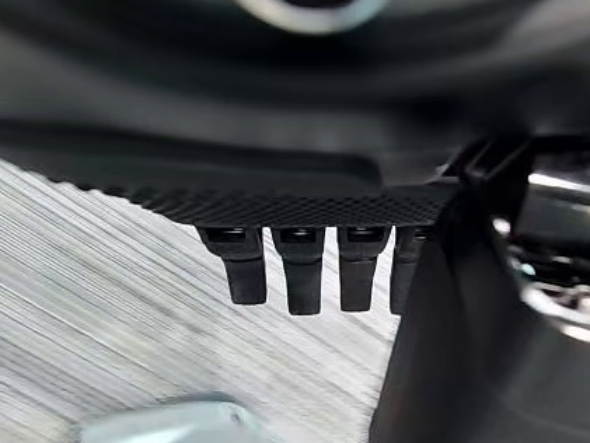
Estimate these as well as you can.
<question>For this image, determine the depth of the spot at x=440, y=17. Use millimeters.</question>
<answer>51 millimeters.</answer>
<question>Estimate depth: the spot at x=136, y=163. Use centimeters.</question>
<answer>7.1 centimeters.</answer>
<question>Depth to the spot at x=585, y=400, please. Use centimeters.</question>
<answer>4.4 centimeters.</answer>
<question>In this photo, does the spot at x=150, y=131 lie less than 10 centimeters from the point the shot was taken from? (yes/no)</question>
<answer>Yes.</answer>
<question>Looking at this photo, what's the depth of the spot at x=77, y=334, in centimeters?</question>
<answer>60.7 centimeters.</answer>
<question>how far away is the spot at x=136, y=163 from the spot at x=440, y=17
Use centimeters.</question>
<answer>4.8 centimeters.</answer>
